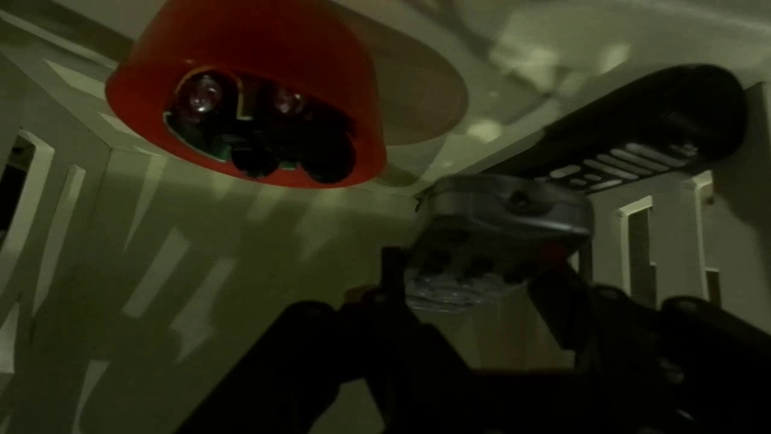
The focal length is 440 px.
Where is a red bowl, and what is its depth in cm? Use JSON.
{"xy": [279, 41], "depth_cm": 16.1}
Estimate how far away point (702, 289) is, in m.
0.215
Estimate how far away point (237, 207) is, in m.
0.379
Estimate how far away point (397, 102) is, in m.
0.249
